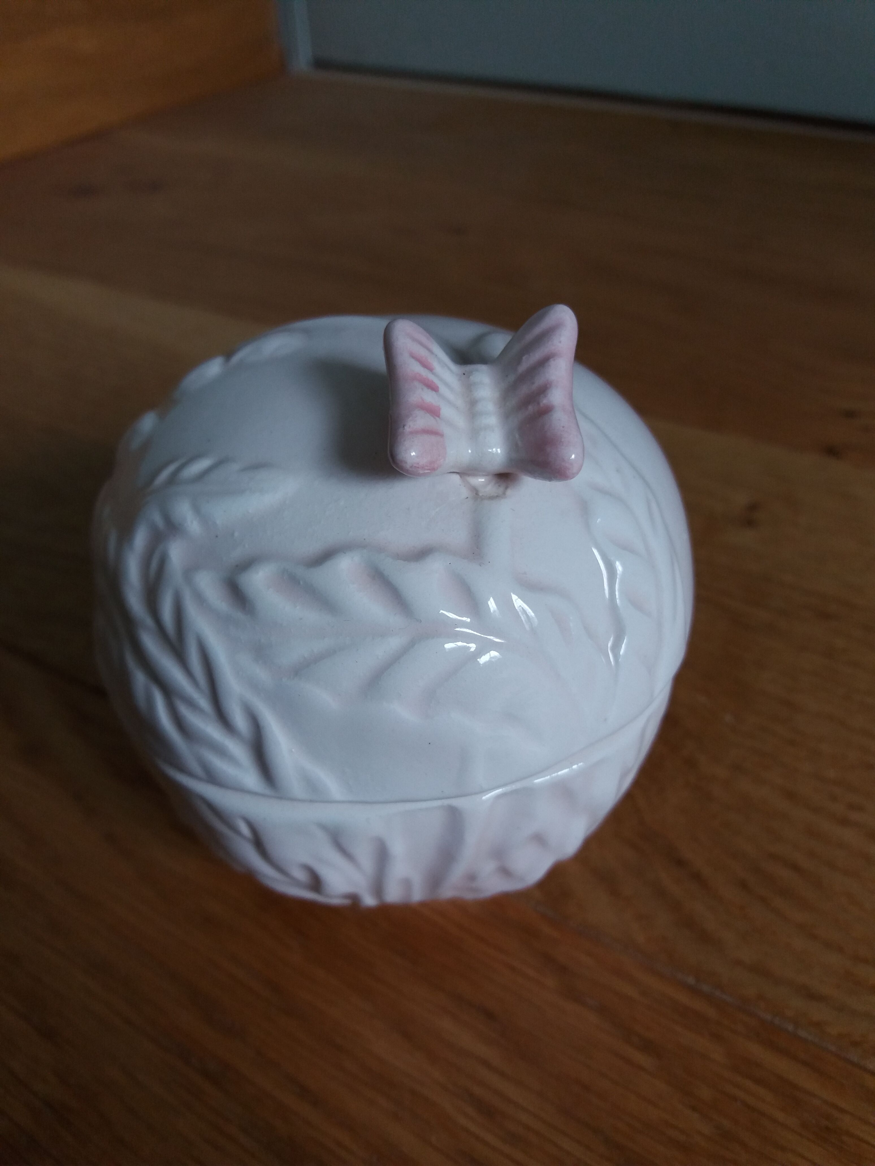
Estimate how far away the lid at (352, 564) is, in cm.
16.9
